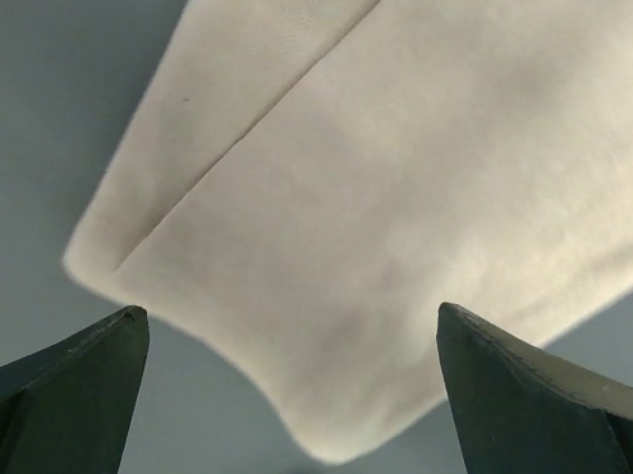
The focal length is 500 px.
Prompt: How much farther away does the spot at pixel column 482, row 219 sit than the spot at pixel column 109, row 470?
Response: 2.4 inches farther.

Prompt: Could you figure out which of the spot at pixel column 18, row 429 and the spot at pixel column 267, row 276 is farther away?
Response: The spot at pixel column 267, row 276 is the more distant one.

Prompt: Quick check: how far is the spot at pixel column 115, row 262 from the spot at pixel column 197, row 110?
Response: Around 3.2 inches, point to point.

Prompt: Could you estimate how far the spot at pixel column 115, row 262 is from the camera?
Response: The camera is 8.3 inches from the spot at pixel column 115, row 262.

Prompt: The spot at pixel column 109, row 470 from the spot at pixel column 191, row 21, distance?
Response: About 5.3 inches, straight-line.

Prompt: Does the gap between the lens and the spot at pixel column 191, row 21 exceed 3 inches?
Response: Yes.

